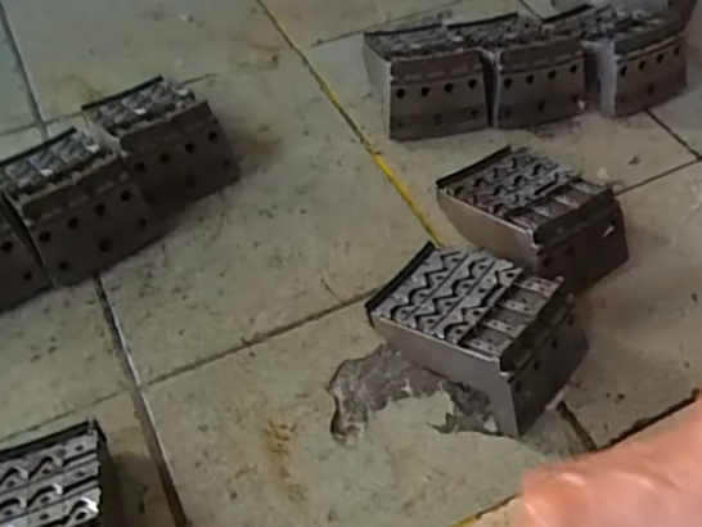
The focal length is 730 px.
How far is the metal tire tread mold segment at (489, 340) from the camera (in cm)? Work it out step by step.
Opposite edges: (410, 261), (566, 382)
Actual size: about 13.5 cm
Apparent size = sqrt((566 - 410)^2 + (382 - 261)^2) = 197 px
Distance from the camera = focal length * actual size / apparent size = 730 * 13.5 / 197 = 50.0 cm
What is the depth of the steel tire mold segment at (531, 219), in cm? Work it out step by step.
Opposite edges: (441, 177), (623, 264)
Actual size: about 15.4 cm
Apparent size = sqrt((623 - 441)^2 + (264 - 177)^2) = 202 px
Distance from the camera = focal length * actual size / apparent size = 730 * 15.4 / 202 = 55.7 cm
